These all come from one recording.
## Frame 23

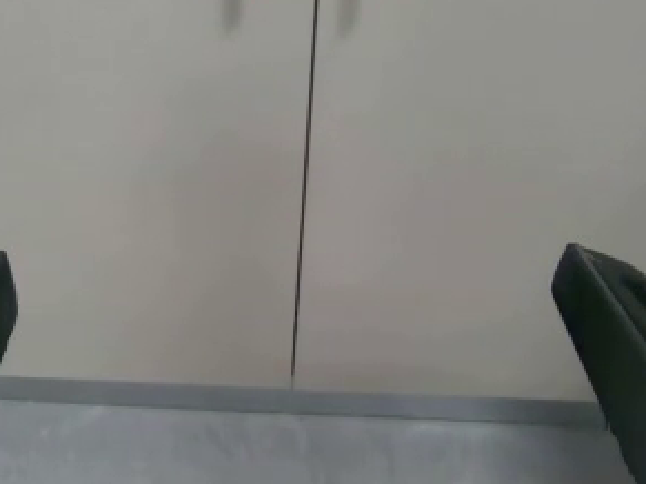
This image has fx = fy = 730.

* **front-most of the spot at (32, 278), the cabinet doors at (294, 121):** cabinet doors at (294, 121)
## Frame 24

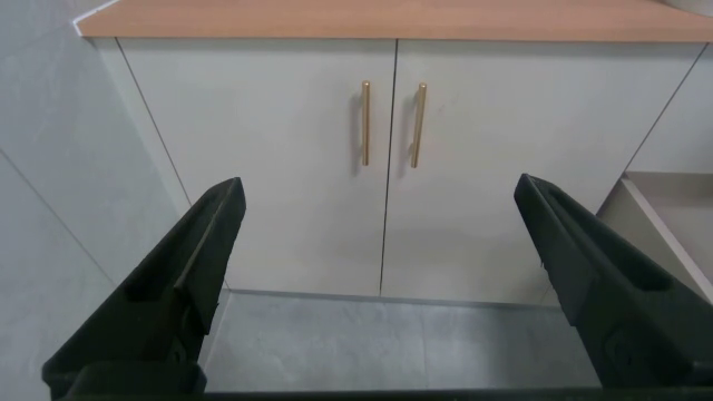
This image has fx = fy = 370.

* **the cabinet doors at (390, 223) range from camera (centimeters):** 78.6
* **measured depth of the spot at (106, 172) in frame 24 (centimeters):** 58.0
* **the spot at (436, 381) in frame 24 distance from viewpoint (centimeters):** 92.9
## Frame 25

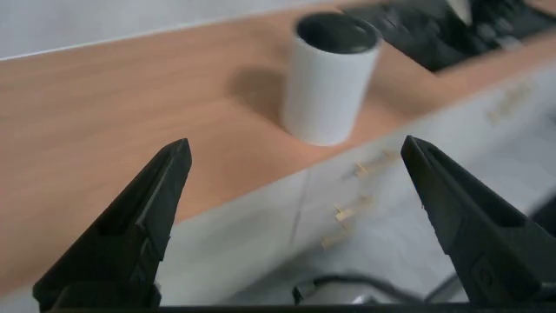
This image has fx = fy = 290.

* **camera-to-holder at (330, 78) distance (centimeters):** 45.6
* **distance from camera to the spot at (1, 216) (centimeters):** 43.0
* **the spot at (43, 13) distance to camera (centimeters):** 67.0
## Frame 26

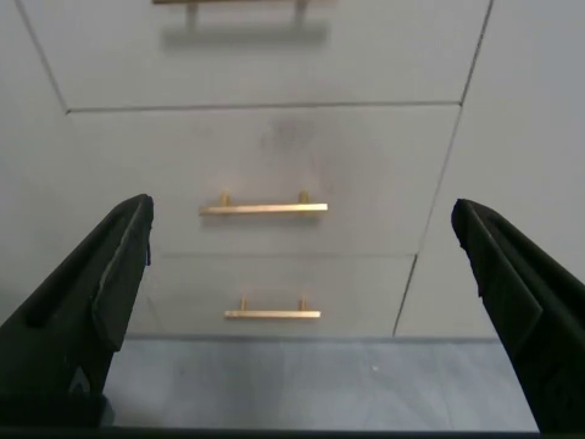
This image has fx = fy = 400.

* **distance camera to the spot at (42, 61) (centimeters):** 37.1
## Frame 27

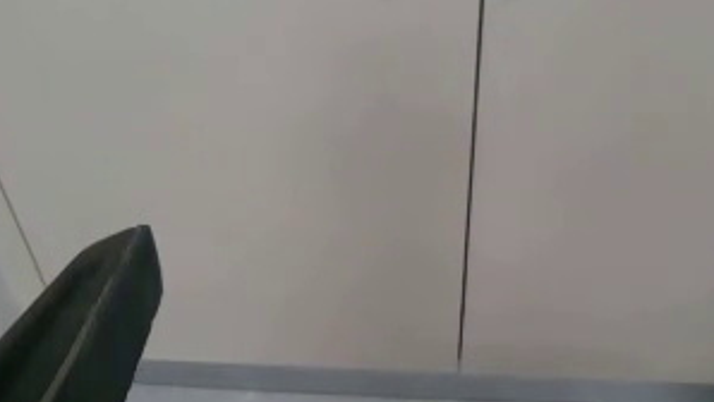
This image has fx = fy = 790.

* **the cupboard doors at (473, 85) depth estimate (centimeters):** 61.2
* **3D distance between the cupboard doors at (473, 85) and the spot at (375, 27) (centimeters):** 8.7
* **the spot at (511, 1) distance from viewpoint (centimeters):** 56.7
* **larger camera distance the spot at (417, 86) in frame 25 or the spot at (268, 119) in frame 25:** spot at (417, 86) in frame 25
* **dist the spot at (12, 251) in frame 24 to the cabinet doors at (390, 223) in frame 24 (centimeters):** 60.3
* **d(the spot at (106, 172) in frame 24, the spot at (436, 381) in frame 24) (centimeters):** 86.3
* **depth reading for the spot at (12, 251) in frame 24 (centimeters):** 43.5
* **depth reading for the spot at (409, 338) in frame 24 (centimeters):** 102.7
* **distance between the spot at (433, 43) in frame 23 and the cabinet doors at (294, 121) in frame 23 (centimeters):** 12.4
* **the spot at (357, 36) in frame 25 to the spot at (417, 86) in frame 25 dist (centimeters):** 38.1
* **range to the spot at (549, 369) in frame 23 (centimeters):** 82.2
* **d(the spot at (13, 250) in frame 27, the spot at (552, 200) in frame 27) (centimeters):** 51.1
